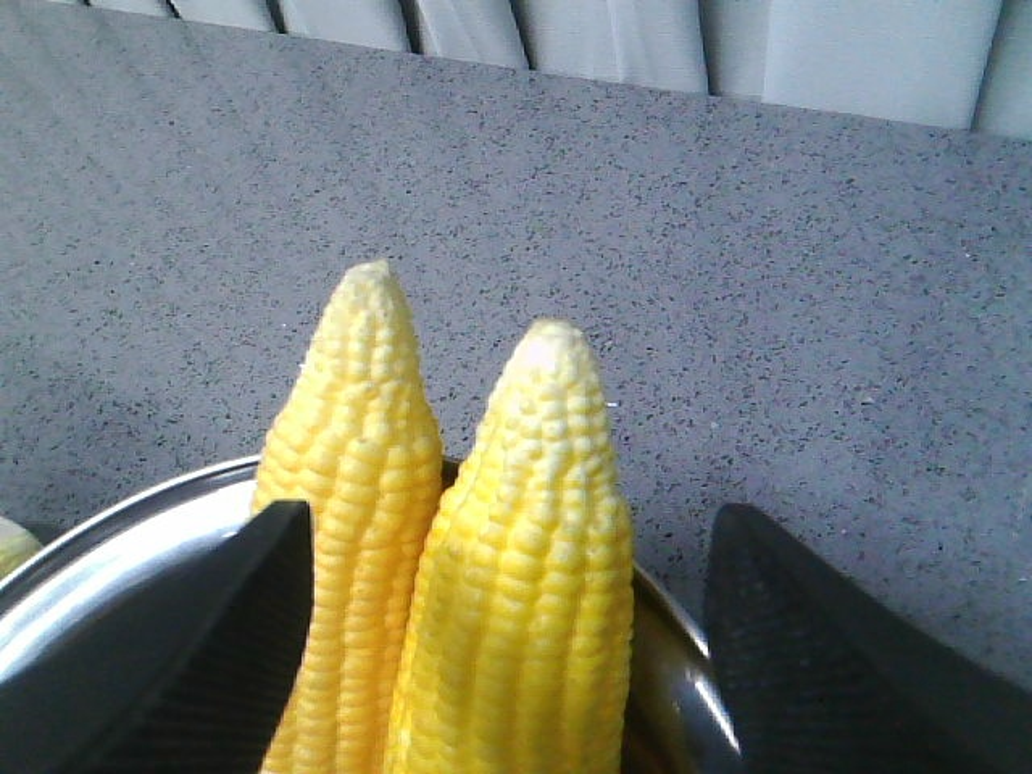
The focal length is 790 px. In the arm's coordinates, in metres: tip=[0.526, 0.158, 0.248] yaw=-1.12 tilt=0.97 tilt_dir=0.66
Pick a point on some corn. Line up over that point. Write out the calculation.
Corn: pixel (513, 668)
Spot straight below the gripper: (541, 588)
Offset right in the image ≈ -0.007 m
Offset up in the image ≈ -0.011 m
Image right, in the arm's axes = (cos(yaw), sin(yaw)) = (cos(-1.12), sin(-1.12)) = (0.436, -0.900)
Image up, in the arm's axes = (-sin(yaw), cos(yaw)) = (0.900, 0.436)
Move = offset right · image right + offset up · image up = -0.007 · (0.436, -0.900) + (-0.011) · (0.900, 0.436) = (-0.013, 0.002) m
Target = tip + move = (0.526, 0.158) + (-0.013, 0.002) = (0.513, 0.160) m
Length of the move = √((-0.013)² + 0.002²) = 0.013 m
Lined up to begin with (within 0.02 m)? 0.013 < 0.02, so yes
